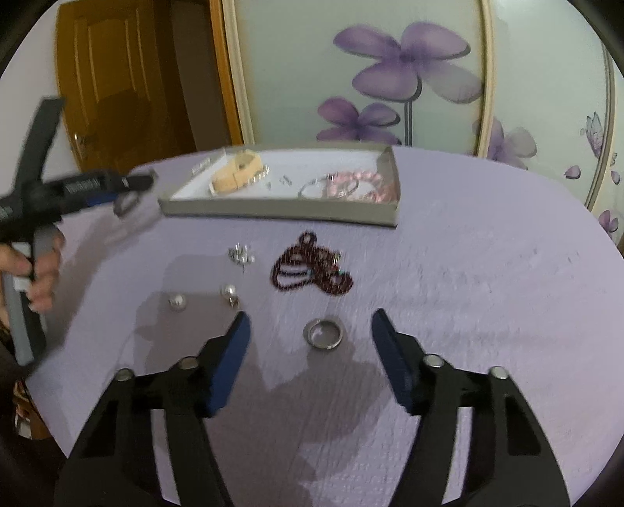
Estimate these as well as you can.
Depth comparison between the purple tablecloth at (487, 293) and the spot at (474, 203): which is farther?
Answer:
spot at (474, 203)
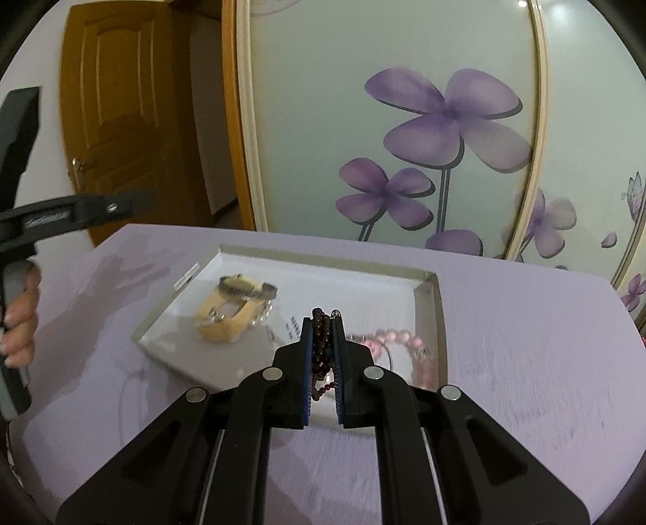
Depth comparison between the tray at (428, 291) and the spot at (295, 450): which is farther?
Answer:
tray at (428, 291)
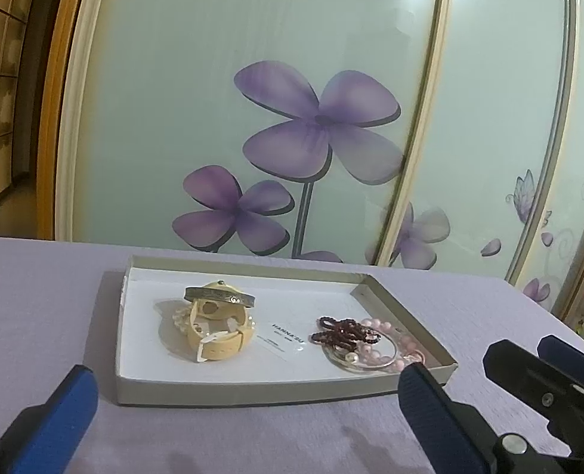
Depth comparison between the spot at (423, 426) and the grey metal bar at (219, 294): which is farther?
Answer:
grey metal bar at (219, 294)
